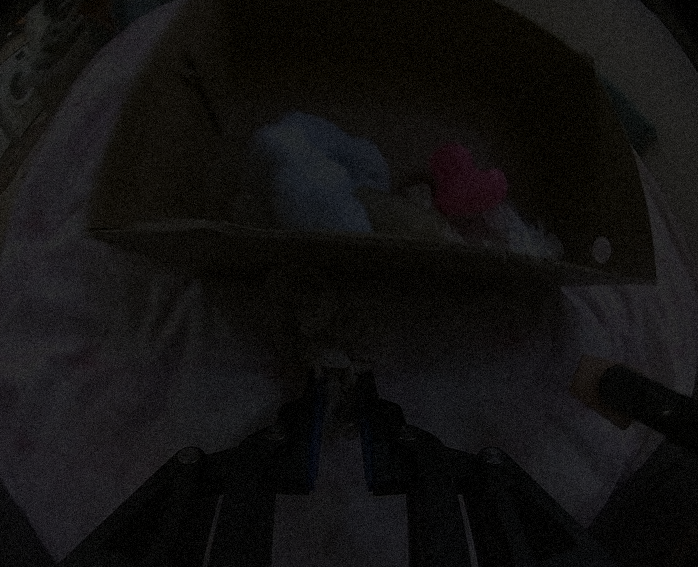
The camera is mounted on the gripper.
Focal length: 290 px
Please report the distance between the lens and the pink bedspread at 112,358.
4.4 in

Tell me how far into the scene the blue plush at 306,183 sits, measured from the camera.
3.4 in

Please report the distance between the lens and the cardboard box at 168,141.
3.7 in

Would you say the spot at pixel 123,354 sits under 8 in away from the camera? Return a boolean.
True

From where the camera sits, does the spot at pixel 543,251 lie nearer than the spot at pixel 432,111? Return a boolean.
True

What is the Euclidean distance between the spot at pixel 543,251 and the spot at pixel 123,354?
9.7 in

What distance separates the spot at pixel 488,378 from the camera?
5.7 in

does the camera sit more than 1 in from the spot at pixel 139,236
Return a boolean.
True

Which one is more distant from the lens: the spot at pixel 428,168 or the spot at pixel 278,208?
The spot at pixel 428,168

